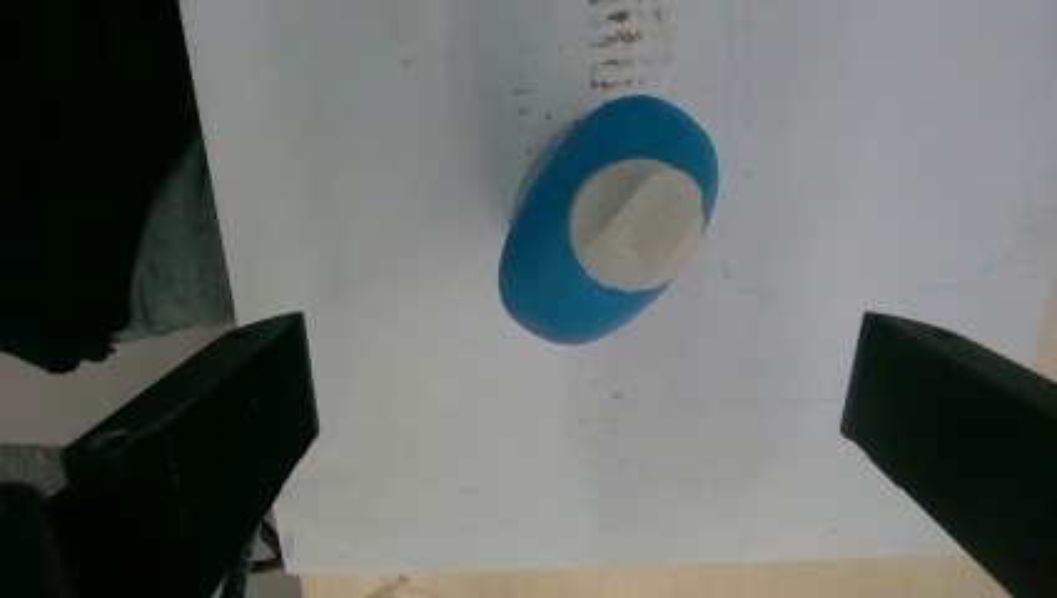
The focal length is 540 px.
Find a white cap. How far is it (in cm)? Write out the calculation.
Location: (636, 225)
Edge pixels: (572, 225), (704, 225)
Apparent size = 704 - 572 = 132 px
Actual size ~ 3.1 cm
Depth = focal length * actual size / apparent size = 540 * 3.1 / 132 = 12.7 cm
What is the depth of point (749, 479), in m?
0.36
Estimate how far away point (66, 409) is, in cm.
109.0
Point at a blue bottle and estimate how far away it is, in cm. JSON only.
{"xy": [619, 190], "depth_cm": 12.5}
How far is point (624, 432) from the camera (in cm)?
35.6
